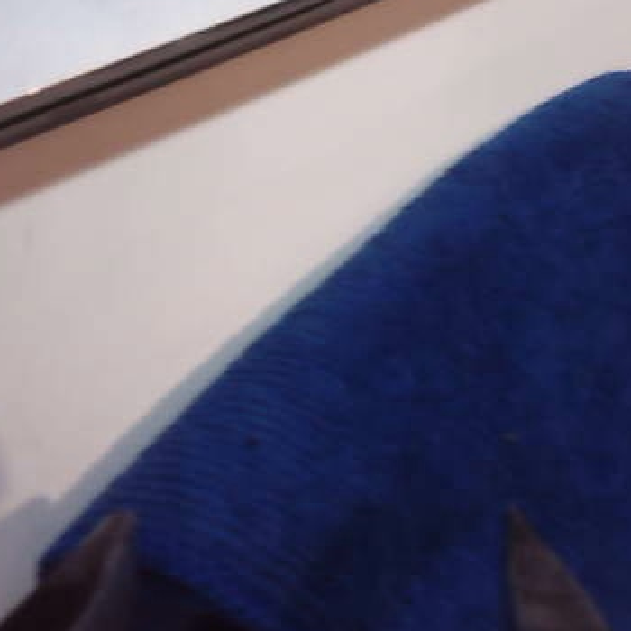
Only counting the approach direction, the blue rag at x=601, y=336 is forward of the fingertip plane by 7.6 centimetres.
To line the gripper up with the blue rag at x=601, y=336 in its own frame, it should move 5.2 centimetres to the right and 2.7 centimetres down.
